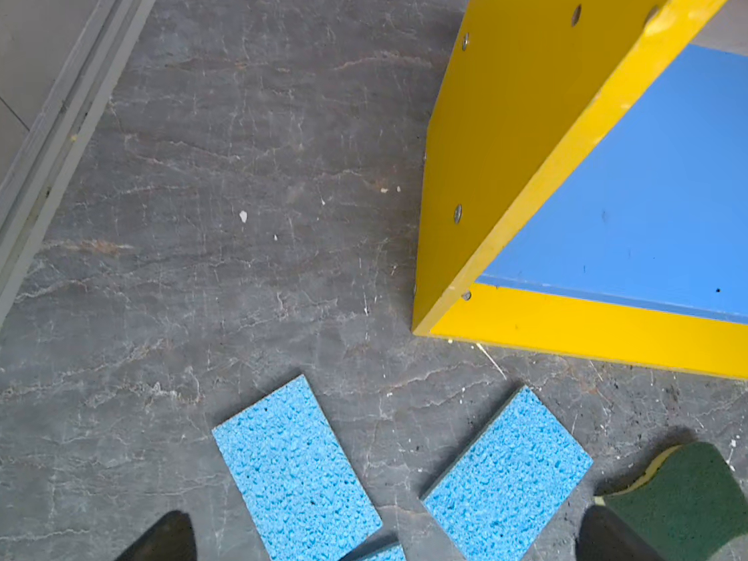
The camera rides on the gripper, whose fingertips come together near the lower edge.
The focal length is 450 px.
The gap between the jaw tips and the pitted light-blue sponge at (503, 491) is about 10.9 inches.
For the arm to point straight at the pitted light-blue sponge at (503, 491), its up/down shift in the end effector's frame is 7.7 inches down.
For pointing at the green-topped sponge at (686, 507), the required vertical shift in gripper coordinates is down.
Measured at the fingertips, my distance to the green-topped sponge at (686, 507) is 14.1 inches.
